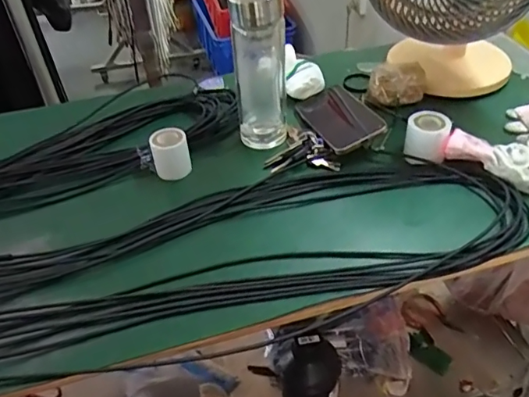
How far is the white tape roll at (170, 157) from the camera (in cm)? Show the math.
Edges: (165, 128), (175, 180)
Physical size ≈ 7.0 cm
Size in the image = √((175 - 165)² + (180 - 128)²) = 53 px
Focal length ≈ 500 px
Distance = focal length · physical size / size in the image = 500 · 7.0 / 53 = 66.0 cm
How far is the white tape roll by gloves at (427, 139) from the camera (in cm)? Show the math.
Edges: (432, 110), (420, 158)
Physical size ≈ 6.3 cm
Size in the image = √((432 - 420)² + (158 - 110)²) = 49 px
Distance = focal length · physical size / size in the image = 500 · 6.3 / 49 = 64.3 cm
